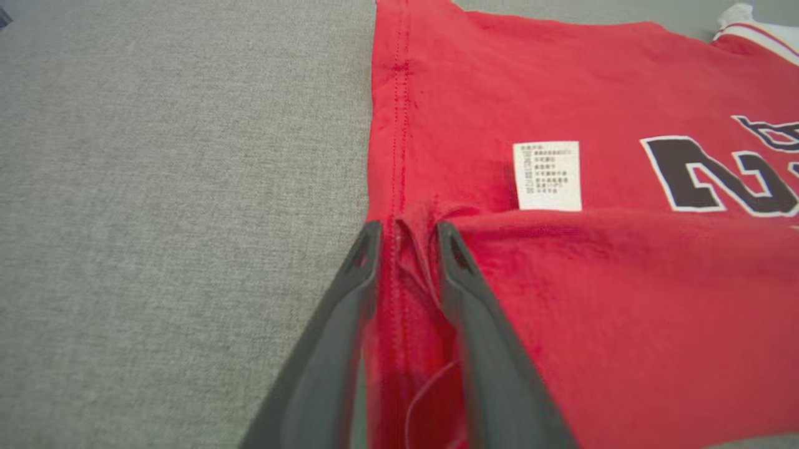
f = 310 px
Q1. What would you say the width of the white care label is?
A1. ~2.7 cm.

